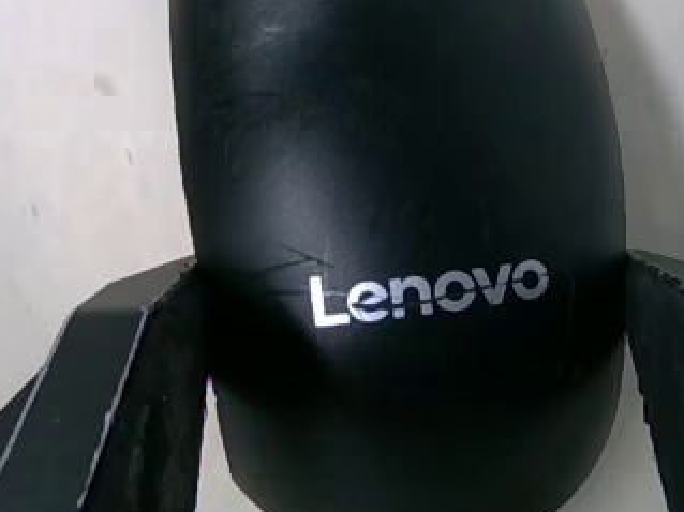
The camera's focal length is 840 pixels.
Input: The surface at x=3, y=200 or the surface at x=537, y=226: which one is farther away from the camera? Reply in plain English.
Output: Farther: the surface at x=3, y=200
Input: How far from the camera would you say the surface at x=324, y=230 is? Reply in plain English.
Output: Estimated at 0.089 m.
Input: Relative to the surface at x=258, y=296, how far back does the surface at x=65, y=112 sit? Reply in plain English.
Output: 0.051 m more distance.
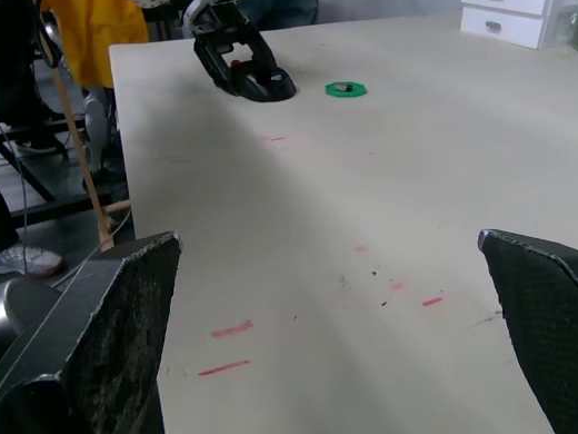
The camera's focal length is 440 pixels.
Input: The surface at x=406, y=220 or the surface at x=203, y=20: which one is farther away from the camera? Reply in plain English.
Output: Farther: the surface at x=203, y=20
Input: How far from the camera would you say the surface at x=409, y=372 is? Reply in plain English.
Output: Estimated at 0.184 m.
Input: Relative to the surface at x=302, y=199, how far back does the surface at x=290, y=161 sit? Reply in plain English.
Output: 0.049 m more distance.
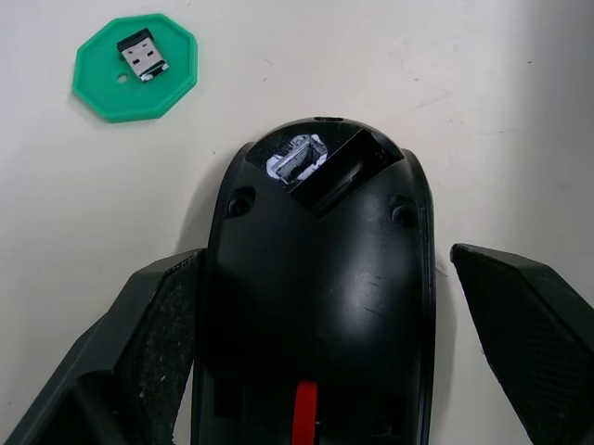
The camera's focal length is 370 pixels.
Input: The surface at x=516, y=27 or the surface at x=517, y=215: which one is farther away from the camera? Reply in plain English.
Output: Farther: the surface at x=516, y=27
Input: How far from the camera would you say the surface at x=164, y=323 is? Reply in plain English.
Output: Estimated at 0.070 m.
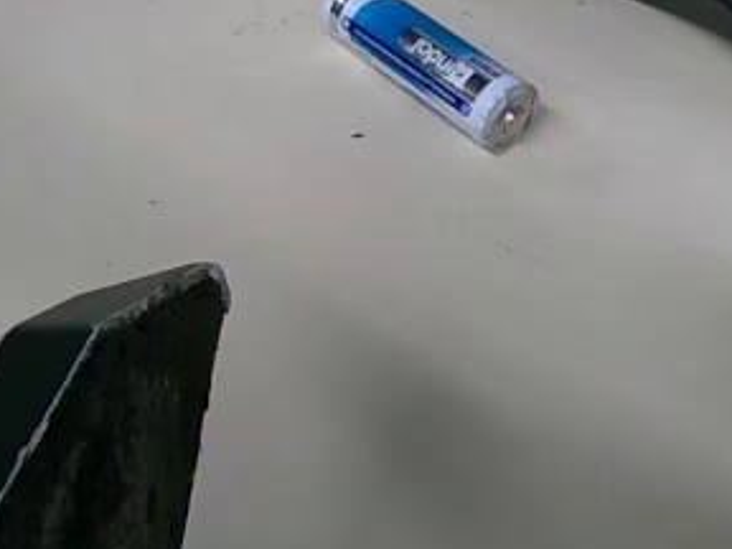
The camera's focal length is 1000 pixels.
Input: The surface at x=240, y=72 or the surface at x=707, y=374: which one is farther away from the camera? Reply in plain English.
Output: Farther: the surface at x=240, y=72
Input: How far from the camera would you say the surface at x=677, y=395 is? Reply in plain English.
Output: Estimated at 0.136 m.
